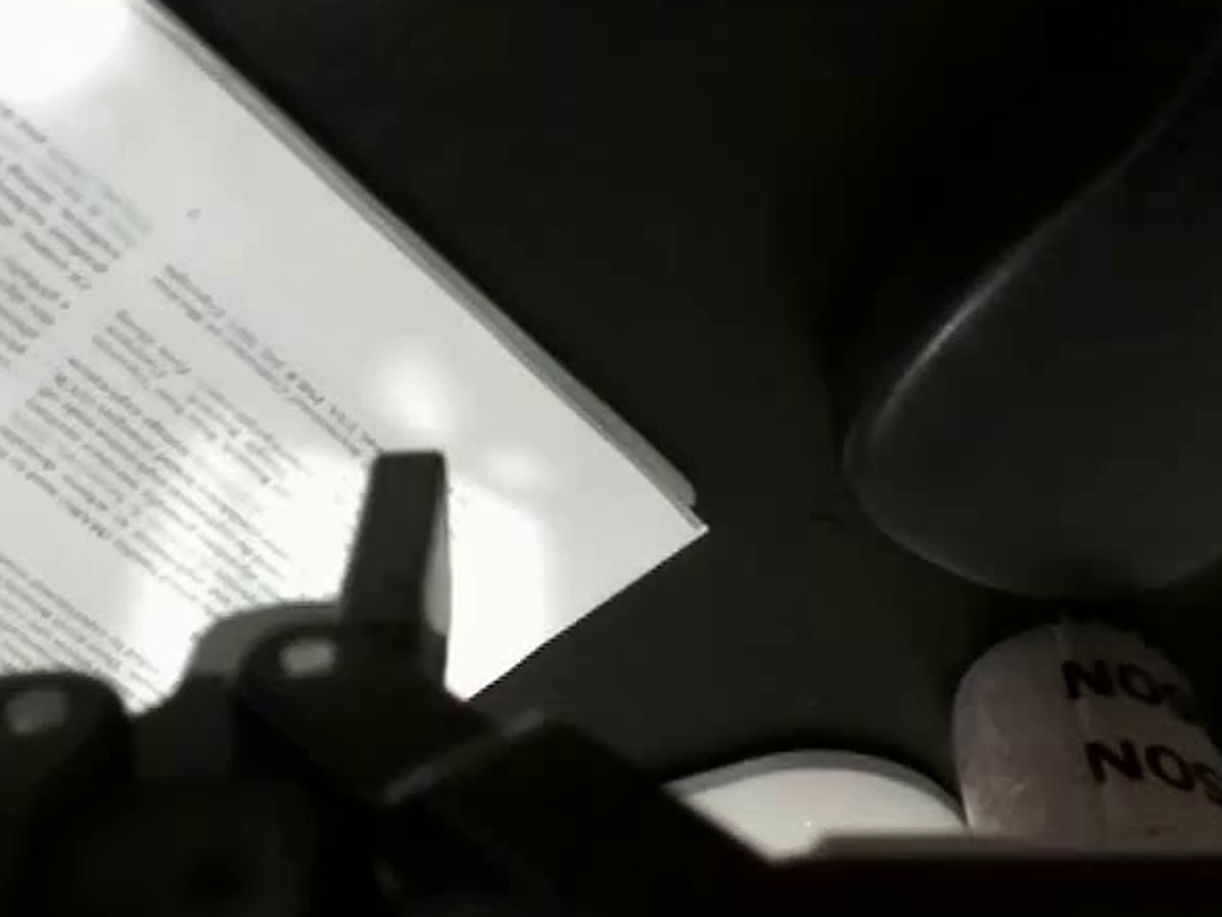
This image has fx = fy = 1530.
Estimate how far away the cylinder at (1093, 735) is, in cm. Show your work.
Real span ≈ 5.0 cm
Edges: (951, 735), (1210, 735)
Apparent span = 1210 − 951 = 259 px
Distance = focal length × real span / apparent span = 1530 × 5.0 / 259 = 29.5 cm
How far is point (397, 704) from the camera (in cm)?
10.9
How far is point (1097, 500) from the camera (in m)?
0.248
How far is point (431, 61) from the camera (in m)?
0.254
